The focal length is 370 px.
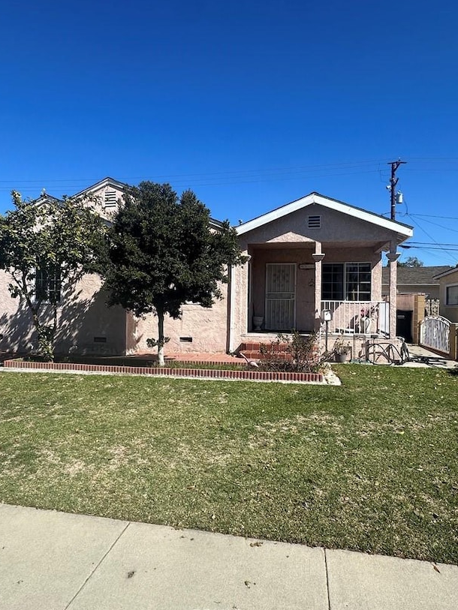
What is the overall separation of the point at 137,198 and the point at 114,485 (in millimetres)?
6751

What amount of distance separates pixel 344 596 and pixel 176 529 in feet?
4.18

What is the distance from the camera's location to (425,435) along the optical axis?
4795 millimetres

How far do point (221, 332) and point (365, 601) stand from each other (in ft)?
31.2

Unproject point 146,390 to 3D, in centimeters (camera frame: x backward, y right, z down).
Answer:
(-706, -156, 162)

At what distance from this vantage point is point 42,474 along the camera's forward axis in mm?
3762

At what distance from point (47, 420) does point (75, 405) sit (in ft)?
2.50

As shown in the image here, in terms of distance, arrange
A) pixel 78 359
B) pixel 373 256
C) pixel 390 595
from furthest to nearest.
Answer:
pixel 373 256 > pixel 78 359 > pixel 390 595

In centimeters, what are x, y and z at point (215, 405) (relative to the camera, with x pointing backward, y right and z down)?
(-607, -23, 164)

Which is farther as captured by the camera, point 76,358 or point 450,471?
point 76,358

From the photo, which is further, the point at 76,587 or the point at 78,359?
the point at 78,359

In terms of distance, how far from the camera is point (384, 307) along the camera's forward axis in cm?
1160

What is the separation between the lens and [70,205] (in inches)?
364

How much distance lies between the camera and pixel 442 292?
19925 millimetres

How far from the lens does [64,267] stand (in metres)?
9.55

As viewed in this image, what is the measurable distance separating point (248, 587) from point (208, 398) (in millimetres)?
4184

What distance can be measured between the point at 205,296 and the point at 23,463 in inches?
210

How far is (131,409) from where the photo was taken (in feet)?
19.3

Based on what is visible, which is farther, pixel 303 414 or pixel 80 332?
pixel 80 332

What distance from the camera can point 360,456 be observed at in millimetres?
4121

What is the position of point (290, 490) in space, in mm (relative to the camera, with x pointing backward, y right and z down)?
(-3422, 570, 1704)

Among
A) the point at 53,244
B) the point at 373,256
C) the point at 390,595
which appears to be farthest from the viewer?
the point at 373,256

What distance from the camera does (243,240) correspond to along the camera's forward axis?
38.6ft
